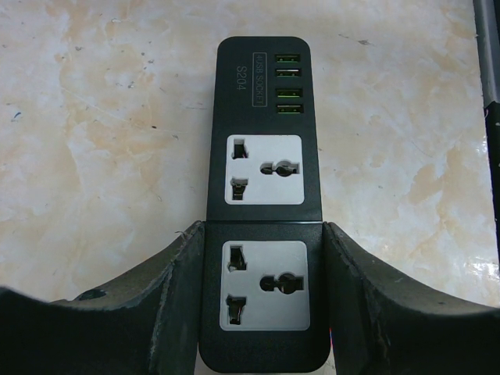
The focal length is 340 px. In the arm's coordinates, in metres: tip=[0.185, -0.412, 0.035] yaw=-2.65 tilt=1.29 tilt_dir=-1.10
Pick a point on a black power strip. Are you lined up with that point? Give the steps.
Black power strip: pixel (263, 89)
Where the gripper would land if it went straight down: (265, 231)
Offset right in the image ≈ -0.002 m
Offset up in the image ≈ 0.064 m
Image right, in the arm's axes = (cos(yaw), sin(yaw)) = (cos(-2.65), sin(-2.65)) = (-0.882, -0.472)
Image up, in the arm's axes = (-sin(yaw), cos(yaw)) = (0.472, -0.882)
Move = offset right · image right + offset up · image up = -0.002 · (-0.882, -0.472) + 0.064 · (0.472, -0.882) = (0.032, -0.056) m
Target = tip + move = (0.185, -0.412) + (0.032, -0.056) = (0.217, -0.468) m
Distance to move = √(0.032² + (-0.056)²) = 0.064 m
Lined up (within 0.02 m)? 0.064 ≥ 0.02, so no
